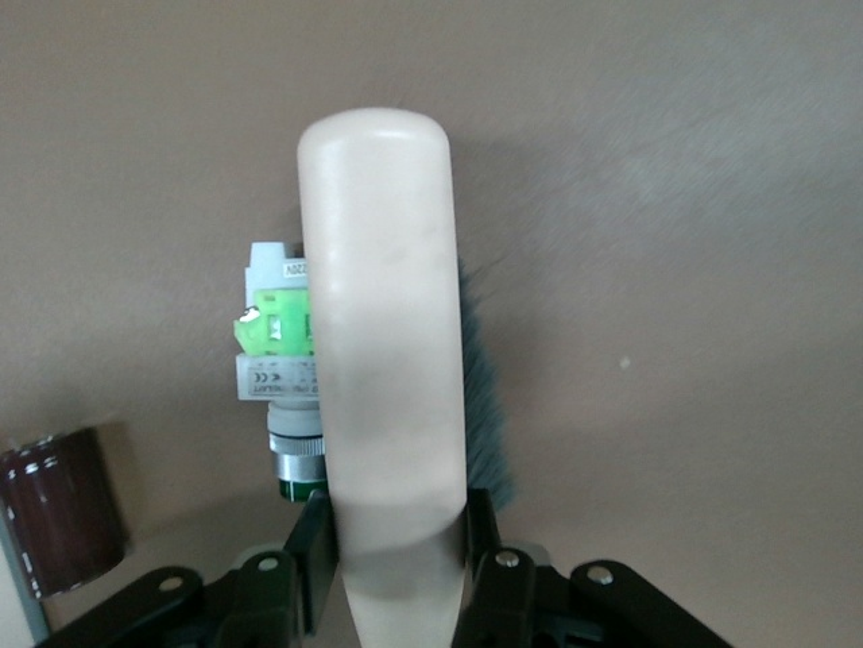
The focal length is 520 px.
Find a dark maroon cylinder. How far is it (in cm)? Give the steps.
Position in the image: (61, 513)
Opposite edges: (40, 441), (83, 583)
Size in pixels = sqrt((83 - 40)**2 + (583 - 441)**2) = 148 px
Real size ~ 5.4 cm
Distance from the camera = focal length * real size / size in pixels = 520 * 5.4 / 148 = 19.0 cm
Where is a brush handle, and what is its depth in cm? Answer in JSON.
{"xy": [375, 176], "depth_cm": 12.1}
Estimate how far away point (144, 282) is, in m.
0.191
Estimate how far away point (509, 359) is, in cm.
17.9
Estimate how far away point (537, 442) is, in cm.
18.1
